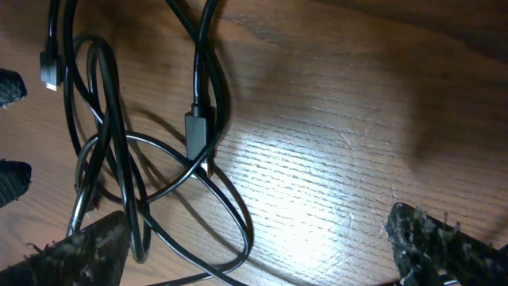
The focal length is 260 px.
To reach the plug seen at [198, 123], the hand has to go left.
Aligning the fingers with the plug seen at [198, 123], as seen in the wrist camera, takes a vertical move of 2.4 centimetres up.
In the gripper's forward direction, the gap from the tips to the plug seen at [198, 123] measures 5.4 centimetres.
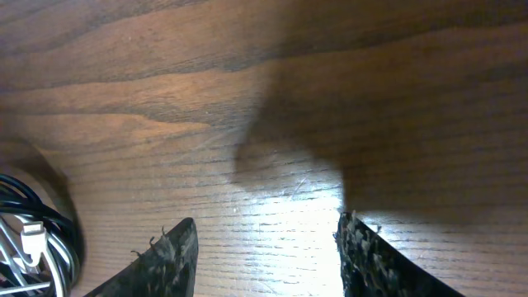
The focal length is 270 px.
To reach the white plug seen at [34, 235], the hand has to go left.
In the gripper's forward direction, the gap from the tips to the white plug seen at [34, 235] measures 4.0 centimetres.
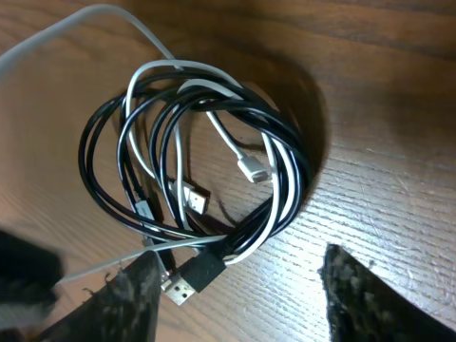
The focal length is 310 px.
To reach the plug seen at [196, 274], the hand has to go left.
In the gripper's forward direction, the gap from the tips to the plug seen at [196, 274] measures 5.3 centimetres.
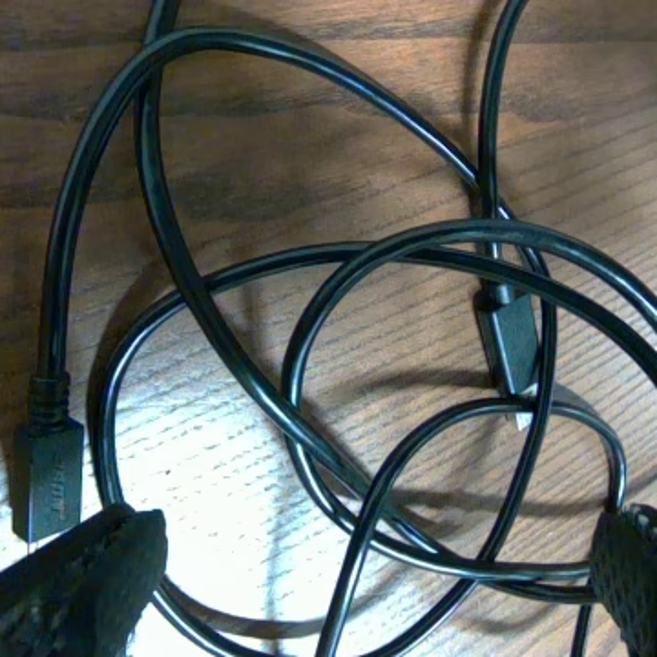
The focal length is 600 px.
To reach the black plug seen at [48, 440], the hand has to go left.
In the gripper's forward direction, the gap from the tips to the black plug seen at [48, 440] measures 1.7 centimetres.
